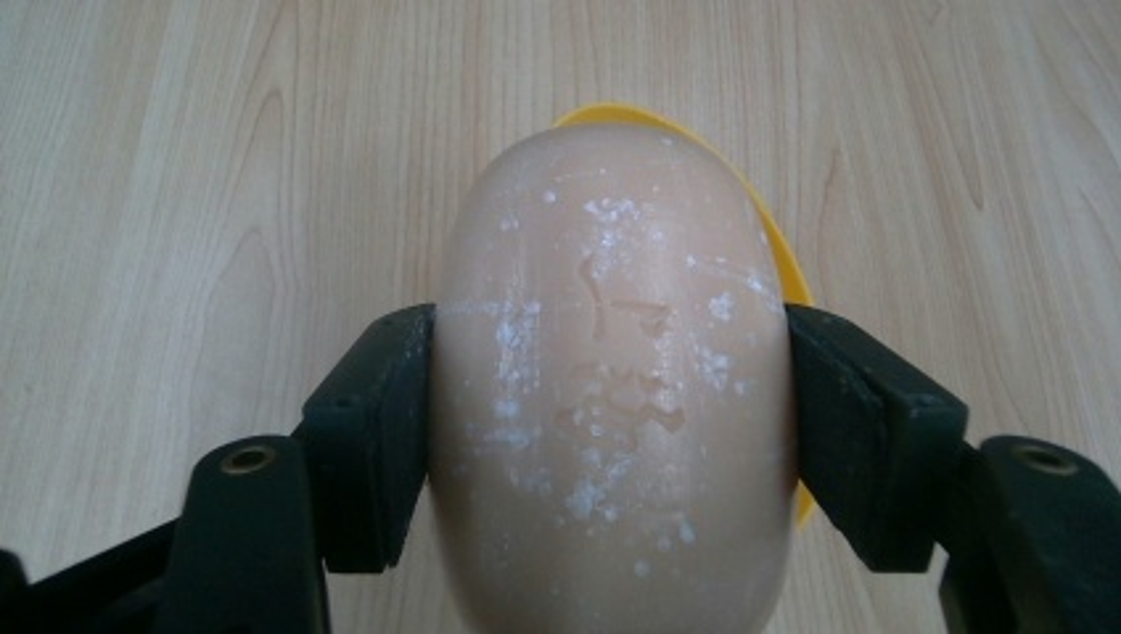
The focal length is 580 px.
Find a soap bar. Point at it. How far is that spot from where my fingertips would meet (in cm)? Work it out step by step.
Where the fingertips would meet: pixel (605, 350), depth ≈ 11.2 cm
Soap bar: pixel (612, 455), depth ≈ 6.8 cm
Ahead = object depth - fingertip depth = 6.8 - 11.2 = -4.4 cm
Right of the fingertips ≈ -0.3 cm
Down from the fingertips ≈ 1.0 cm
Total distance = sqrt(ahead^2 + right^2 + down^2) = sqrt((-4.4)^2 + (-0.3)^2 + 1.0^2) = 4.5 cm
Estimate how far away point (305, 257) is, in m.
0.207
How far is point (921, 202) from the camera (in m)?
0.234
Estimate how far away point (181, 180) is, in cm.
21.2
